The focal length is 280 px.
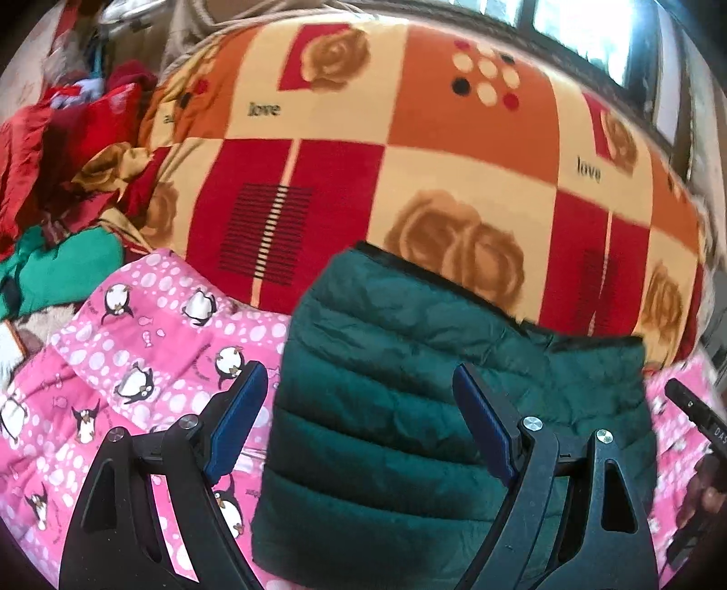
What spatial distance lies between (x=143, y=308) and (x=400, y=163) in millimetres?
388

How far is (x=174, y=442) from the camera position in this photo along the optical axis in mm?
60

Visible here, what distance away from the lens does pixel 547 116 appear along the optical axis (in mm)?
296

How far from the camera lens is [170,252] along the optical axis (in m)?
0.337

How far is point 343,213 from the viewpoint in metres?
0.363

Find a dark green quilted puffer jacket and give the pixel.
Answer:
[409,386]

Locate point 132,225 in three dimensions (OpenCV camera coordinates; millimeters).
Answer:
(-378, -120, 341)

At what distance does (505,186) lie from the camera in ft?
1.084

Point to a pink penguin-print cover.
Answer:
[113,363]

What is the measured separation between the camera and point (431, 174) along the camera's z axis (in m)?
0.342

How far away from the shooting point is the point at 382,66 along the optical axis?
311 mm

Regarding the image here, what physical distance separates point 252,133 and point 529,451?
0.483 m

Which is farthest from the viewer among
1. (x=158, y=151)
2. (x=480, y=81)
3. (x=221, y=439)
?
(x=158, y=151)

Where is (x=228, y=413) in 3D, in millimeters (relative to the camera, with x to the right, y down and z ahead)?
(-43, 38, 79)

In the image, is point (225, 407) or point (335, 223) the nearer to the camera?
point (225, 407)

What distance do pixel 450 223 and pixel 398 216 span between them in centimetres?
6.9

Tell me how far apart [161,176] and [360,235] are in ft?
1.194

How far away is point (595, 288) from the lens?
33.8 centimetres

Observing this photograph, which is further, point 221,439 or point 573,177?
point 573,177
